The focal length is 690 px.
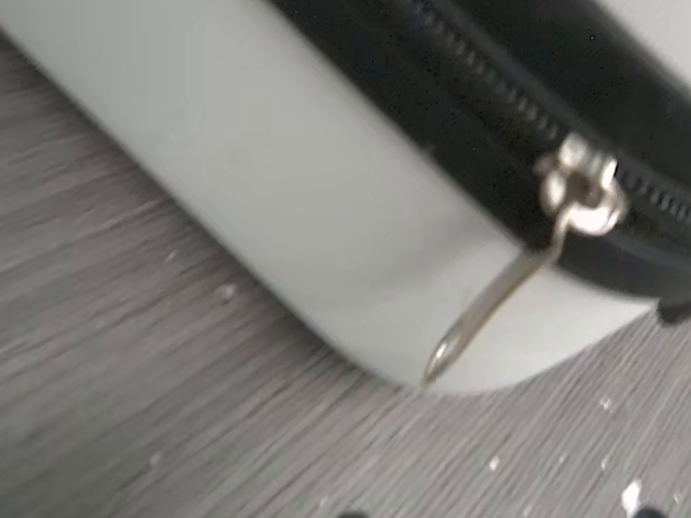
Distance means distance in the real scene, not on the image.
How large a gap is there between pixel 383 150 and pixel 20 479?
91mm

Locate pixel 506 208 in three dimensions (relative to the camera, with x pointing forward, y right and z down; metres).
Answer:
(0.115, 0.028, -0.008)

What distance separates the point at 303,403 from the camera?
180 mm

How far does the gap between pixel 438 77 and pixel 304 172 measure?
4.6 cm

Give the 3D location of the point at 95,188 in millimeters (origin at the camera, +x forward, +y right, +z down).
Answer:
(184, -58, -18)

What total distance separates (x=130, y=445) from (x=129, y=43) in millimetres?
78

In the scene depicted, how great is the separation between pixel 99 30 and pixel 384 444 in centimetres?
11.2

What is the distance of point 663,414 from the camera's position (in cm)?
22.9

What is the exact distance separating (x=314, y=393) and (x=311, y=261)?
0.04m

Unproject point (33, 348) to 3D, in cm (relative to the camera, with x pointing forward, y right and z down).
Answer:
(16.3, -6.2, 1.6)

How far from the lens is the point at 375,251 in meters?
0.15

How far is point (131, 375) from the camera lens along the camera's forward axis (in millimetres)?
168

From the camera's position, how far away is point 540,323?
13.9 centimetres

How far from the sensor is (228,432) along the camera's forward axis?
0.560 feet

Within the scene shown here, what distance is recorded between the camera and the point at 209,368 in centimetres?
17.5

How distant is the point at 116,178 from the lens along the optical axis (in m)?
0.19

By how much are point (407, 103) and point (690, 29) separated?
4.6cm

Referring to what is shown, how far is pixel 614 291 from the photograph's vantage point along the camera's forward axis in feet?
0.40
